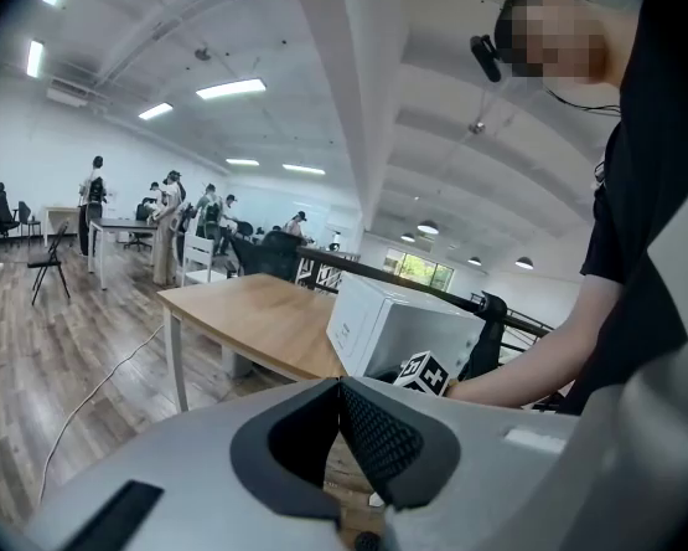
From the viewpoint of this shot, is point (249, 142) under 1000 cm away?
yes
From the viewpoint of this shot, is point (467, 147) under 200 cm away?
no
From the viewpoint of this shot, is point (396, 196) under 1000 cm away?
yes
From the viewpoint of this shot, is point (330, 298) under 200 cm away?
yes
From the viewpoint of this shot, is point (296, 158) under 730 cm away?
yes
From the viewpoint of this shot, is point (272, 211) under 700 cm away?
yes
